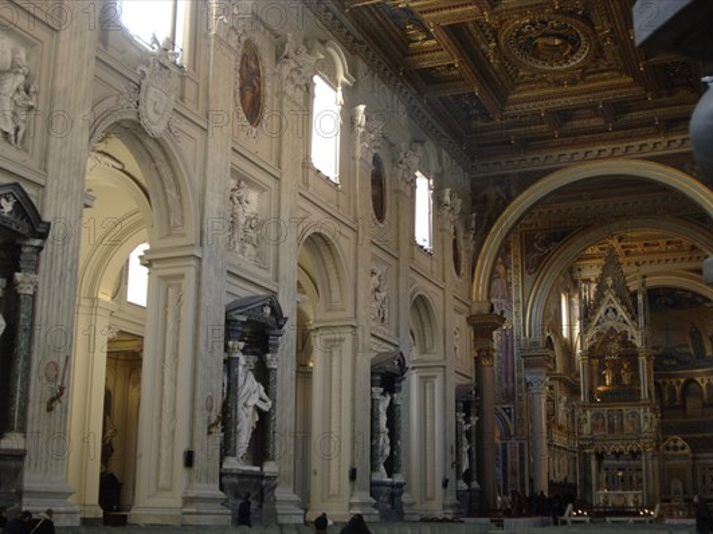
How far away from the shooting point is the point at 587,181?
28.3m

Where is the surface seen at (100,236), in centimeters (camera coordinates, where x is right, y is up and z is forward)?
(-521, 61, 2044)

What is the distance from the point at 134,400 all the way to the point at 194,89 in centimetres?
1082

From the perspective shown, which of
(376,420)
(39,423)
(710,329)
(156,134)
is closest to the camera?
(39,423)

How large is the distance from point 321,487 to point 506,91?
1163 cm

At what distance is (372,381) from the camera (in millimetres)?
20900

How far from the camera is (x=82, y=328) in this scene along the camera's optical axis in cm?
2011

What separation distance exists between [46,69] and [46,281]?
2620mm

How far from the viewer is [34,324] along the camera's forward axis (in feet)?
36.9

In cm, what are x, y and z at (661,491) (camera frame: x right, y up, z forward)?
(1131, -835, 3774)

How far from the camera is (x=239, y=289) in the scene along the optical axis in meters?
16.1

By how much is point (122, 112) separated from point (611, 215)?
22674 mm

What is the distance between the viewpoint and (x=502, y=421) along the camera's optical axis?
116 ft

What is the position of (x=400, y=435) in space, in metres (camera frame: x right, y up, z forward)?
(0.95, -3.63, 21.77)

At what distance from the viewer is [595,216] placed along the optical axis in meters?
33.5

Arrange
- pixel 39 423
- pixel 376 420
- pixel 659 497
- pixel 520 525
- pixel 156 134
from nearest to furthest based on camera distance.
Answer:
pixel 39 423, pixel 156 134, pixel 376 420, pixel 520 525, pixel 659 497

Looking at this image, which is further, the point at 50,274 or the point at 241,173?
the point at 241,173

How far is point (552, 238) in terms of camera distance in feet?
115

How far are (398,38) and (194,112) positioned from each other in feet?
28.7

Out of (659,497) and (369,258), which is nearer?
(369,258)

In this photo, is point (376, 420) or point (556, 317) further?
point (556, 317)

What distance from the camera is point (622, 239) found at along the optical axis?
1529 inches

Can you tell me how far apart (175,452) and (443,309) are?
12.8 m
